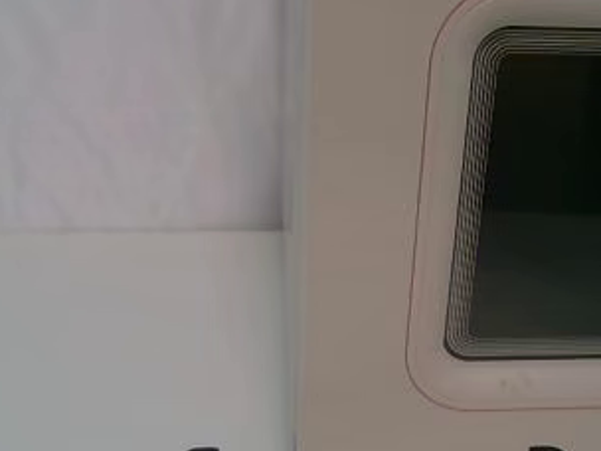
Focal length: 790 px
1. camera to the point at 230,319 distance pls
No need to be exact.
47 cm
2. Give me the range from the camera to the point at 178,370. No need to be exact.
43 cm
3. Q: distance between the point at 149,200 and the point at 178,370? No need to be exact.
18 cm
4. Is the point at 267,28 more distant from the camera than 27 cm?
yep
